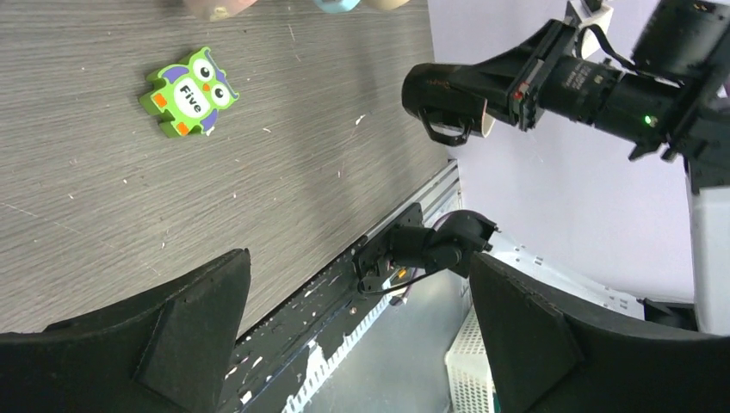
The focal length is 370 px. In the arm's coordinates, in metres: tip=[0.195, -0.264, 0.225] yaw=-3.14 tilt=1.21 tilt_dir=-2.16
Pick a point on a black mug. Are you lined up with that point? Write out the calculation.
Black mug: pixel (449, 109)
Spot straight below the gripper: (117, 235)
Offset right in the image: about 0.294 m
Offset up in the image: about 0.140 m
Image right, in the arm's axes = (cos(yaw), sin(yaw)) = (cos(-3.14), sin(-3.14)) = (-1.000, -0.002)
Image up, in the arm's axes = (-sin(yaw), cos(yaw)) = (0.002, -1.000)
Move = offset right * image right + offset up * image up = 0.294 * (-1.000, -0.002) + 0.140 * (0.002, -1.000) = (-0.294, -0.141) m
Target = tip + move = (0.195, -0.264) + (-0.294, -0.141) = (-0.099, -0.405) m
Distance to move = sqrt((-0.294)^2 + (-0.141)^2) = 0.326 m
Lined up (within 0.02 m)? 0.326 >= 0.02, so no
